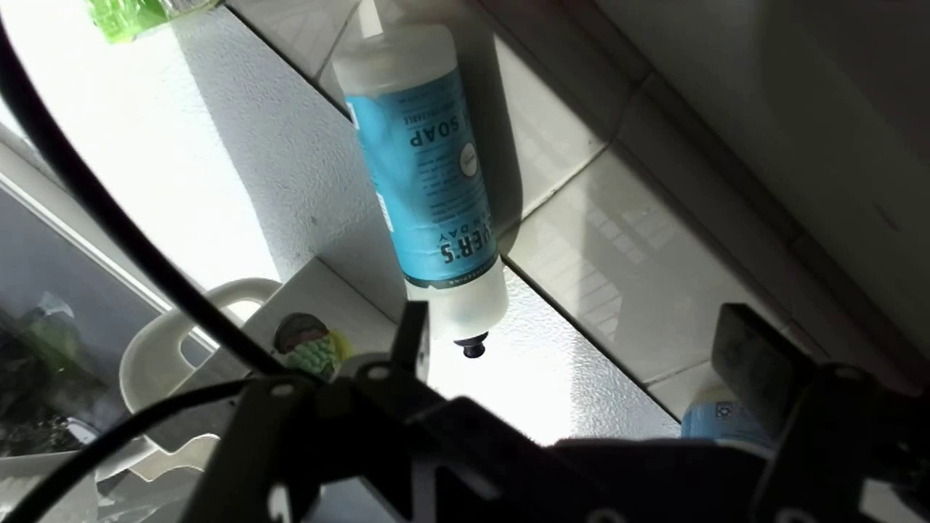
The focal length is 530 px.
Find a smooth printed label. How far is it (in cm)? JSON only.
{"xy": [411, 122], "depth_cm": 25.9}
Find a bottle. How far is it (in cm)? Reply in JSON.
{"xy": [398, 78], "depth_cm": 25.0}
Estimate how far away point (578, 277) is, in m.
0.349
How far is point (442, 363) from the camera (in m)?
0.455
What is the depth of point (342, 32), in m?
0.304
